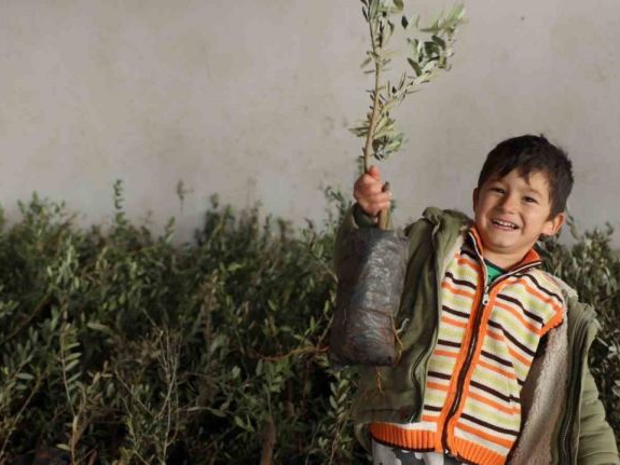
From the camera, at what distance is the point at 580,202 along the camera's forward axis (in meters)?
3.92

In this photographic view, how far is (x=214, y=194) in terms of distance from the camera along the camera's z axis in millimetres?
4184

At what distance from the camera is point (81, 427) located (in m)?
2.84

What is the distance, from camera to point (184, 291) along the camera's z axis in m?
3.61

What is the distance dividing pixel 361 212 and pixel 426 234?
0.88 feet

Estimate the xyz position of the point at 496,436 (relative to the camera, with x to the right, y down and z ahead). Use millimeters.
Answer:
(402, 439, 2075)

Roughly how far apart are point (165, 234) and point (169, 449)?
126 centimetres

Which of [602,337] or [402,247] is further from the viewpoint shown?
[602,337]

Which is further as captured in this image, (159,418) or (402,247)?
(159,418)

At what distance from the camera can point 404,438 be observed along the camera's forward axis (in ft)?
6.80

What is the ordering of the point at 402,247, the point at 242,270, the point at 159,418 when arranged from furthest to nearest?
the point at 242,270, the point at 159,418, the point at 402,247

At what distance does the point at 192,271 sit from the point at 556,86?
5.40 ft

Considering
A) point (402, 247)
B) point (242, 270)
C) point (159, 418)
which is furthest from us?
point (242, 270)

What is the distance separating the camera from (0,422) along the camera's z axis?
116 inches

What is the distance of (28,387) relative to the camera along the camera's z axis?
3313mm

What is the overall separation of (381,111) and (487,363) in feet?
1.96

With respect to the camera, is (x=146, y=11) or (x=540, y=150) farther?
(x=146, y=11)

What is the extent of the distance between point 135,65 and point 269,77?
23.4 inches

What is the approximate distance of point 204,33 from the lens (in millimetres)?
4125

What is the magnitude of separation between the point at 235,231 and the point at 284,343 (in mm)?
901

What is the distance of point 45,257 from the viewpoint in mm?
3602

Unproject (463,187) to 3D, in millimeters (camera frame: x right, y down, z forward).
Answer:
(635, -188, 3988)

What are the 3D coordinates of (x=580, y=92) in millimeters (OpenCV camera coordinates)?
(1095, -567, 3899)
